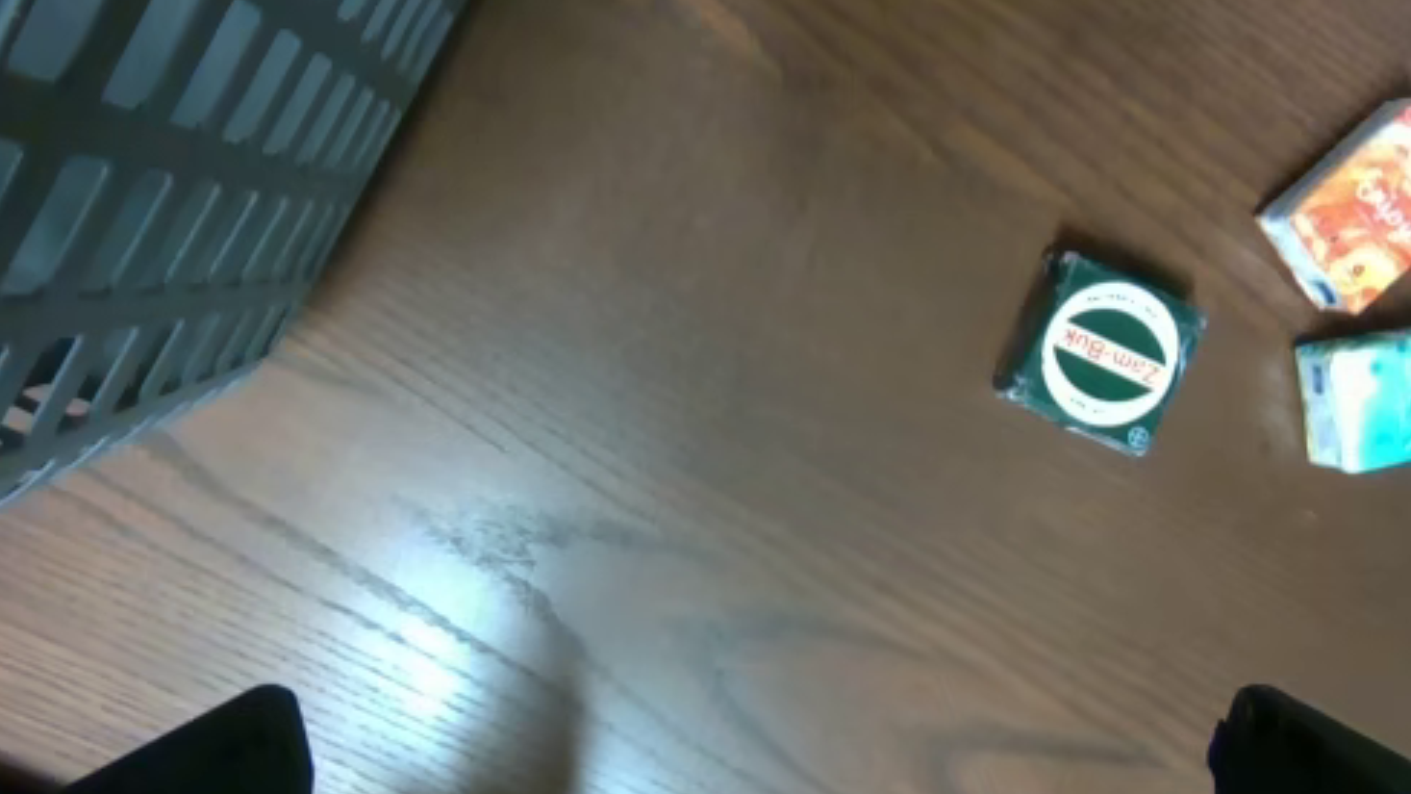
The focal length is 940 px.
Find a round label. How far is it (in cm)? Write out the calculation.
Position in the image: (1109, 339)
Edges: (1110, 284), (1110, 425)
Size in the image = 425 - 284 = 141 px
Physical size ≈ 5.5 cm
Distance = focal length · physical size / size in the image = 940 · 5.5 / 141 = 36.7 cm
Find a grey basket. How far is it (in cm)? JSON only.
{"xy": [180, 79], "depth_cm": 17.4}
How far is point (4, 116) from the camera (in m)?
0.131
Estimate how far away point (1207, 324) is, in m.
0.392
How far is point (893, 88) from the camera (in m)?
0.368
